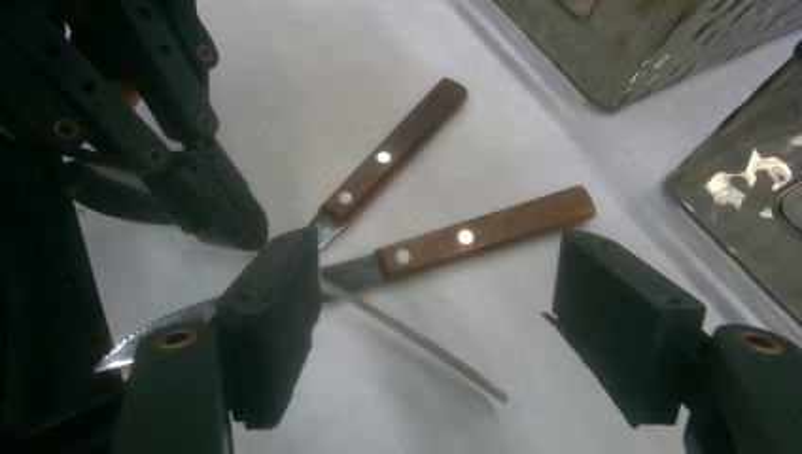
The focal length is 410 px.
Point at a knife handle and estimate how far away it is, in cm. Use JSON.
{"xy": [560, 210], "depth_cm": 17.9}
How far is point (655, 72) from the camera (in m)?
0.201
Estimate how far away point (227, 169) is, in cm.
14.1
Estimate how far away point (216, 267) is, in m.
0.169
